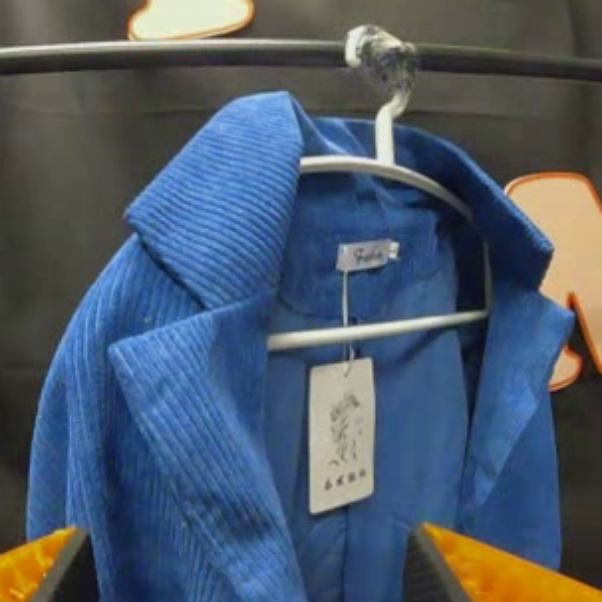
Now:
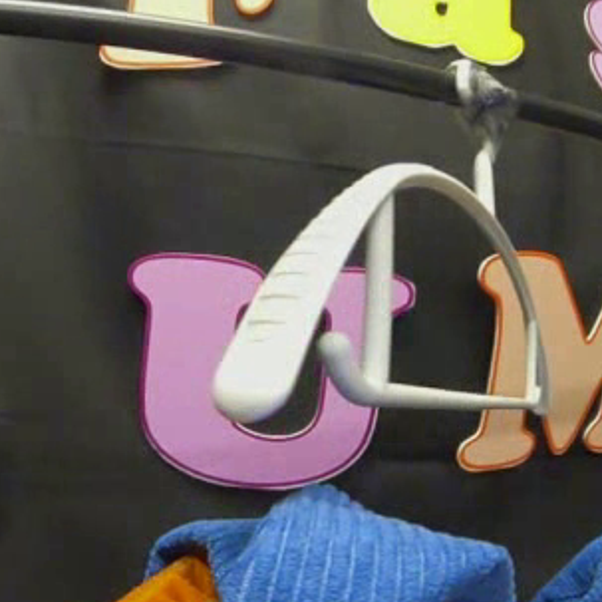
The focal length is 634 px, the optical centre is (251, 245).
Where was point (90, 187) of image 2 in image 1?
[134, 157]
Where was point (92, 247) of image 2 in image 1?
hidden
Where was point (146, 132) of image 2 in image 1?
[181, 100]
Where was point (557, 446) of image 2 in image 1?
out of view
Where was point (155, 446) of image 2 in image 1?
hidden
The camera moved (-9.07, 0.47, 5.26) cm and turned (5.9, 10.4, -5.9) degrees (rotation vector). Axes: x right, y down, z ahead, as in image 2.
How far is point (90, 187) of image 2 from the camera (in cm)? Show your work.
Same point in image 1: (134, 157)
Lens distortion: too large to triangulate
Depth by eye: about 66.3 cm
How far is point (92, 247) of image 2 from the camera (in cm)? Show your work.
Same point in image 1: hidden, so can't triangulate
Depth by eye: about 65.6 cm
